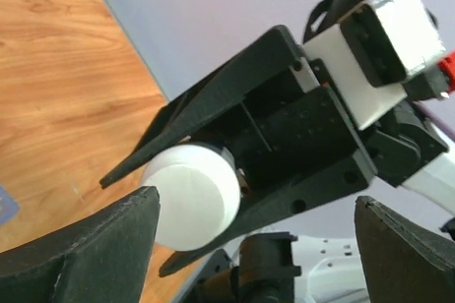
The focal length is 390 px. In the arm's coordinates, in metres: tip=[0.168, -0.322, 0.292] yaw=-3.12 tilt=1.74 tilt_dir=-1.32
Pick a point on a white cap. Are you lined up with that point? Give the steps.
White cap: pixel (195, 180)
Spot straight below the gripper: (170, 248)
Error right in the picture: about -0.013 m (as if seen from straight overhead; perspective puts the point's pixel right of the landing spot)
Error up in the picture: about 0.016 m
Picture right, in the arm's axes = (cos(yaw), sin(yaw)) = (cos(-3.12), sin(-3.12)) = (-1.000, -0.022)
Picture up, in the arm's axes = (-sin(yaw), cos(yaw)) = (0.022, -1.000)
Move = error right * picture right + error up * picture up = -0.013 * (-1.000, -0.022) + 0.016 * (0.022, -1.000) = (0.013, -0.016) m
Target = tip + move = (0.168, -0.322) + (0.013, -0.016) = (0.181, -0.338) m
Length of the move = sqrt(0.013^2 + (-0.016)^2) = 0.021 m
Lined up (within 0.02 m)? 0.021 >= 0.02, so no
